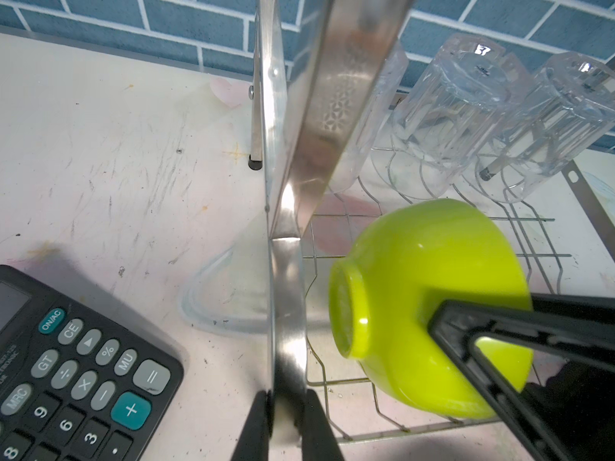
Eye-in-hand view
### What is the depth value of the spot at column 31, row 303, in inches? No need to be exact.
It's roughly 6 inches from the lens.

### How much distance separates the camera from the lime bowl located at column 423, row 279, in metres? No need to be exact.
0.10 metres.

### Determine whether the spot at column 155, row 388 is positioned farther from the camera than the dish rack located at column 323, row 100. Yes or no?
yes

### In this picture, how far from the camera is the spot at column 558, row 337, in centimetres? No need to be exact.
It's roughly 8 centimetres from the lens.

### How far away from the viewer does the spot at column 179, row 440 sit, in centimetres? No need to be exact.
Estimated at 17 centimetres.

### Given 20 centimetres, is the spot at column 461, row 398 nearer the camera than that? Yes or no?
yes

